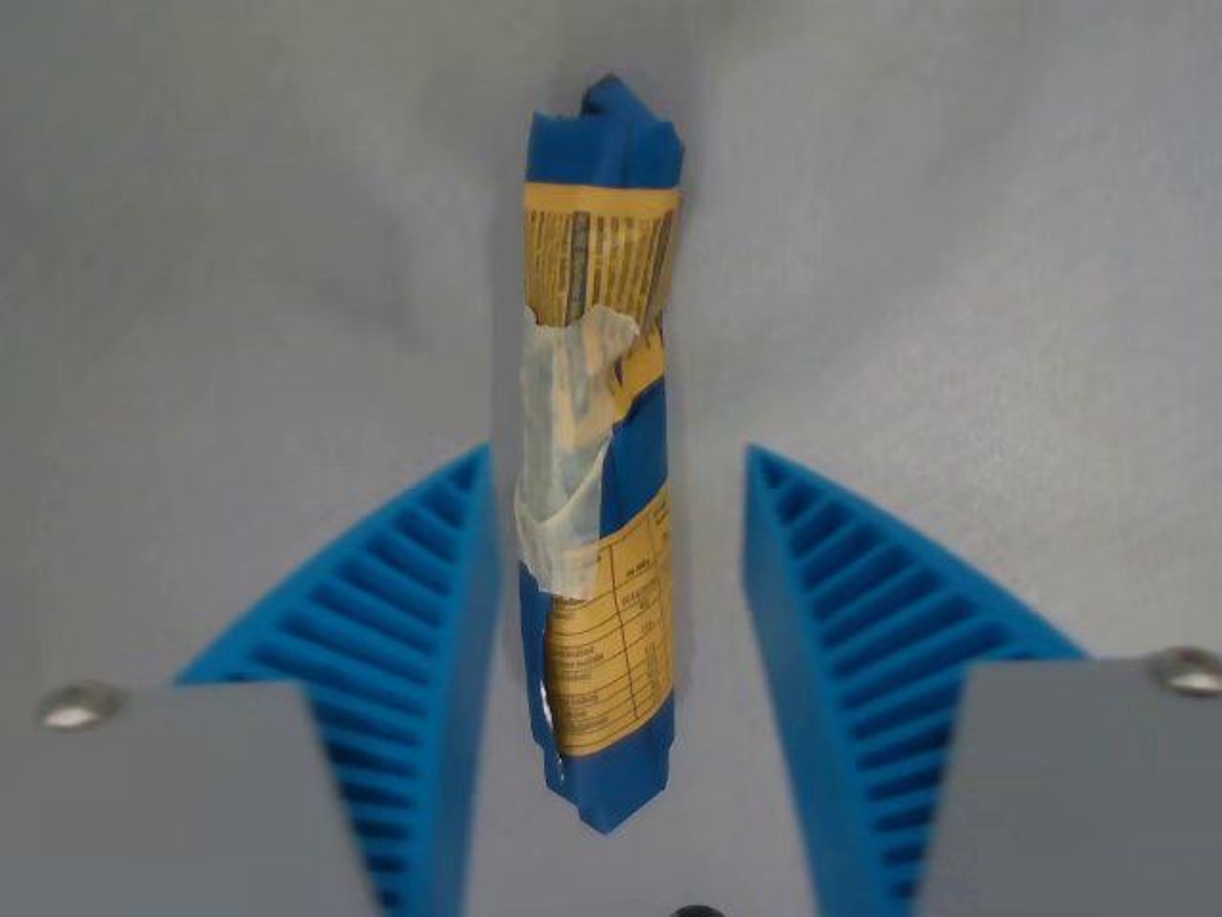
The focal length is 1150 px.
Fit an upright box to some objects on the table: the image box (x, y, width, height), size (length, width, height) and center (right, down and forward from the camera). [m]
1. blue yellow folded wrapper: [516, 76, 168, 757]; [0.150, 0.032, 0.038]; [-0.003, 0.003, 0.240] m

